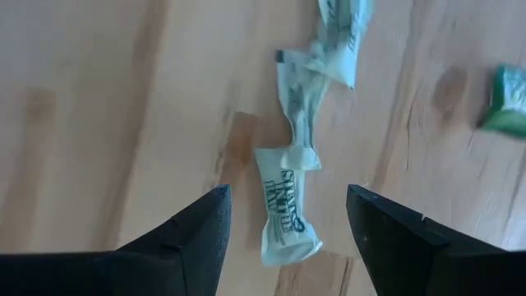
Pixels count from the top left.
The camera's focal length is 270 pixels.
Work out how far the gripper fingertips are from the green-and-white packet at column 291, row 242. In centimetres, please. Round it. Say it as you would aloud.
four centimetres
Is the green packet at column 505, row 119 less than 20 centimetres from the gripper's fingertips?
yes
